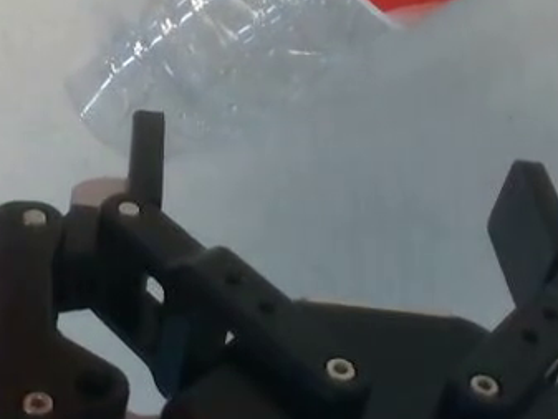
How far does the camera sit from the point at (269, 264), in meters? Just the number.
0.466
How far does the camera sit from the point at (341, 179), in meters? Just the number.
0.420
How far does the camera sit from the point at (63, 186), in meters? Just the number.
0.449
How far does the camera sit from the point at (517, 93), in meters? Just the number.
0.377
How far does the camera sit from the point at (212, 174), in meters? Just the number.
0.429
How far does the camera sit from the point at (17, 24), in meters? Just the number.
0.387
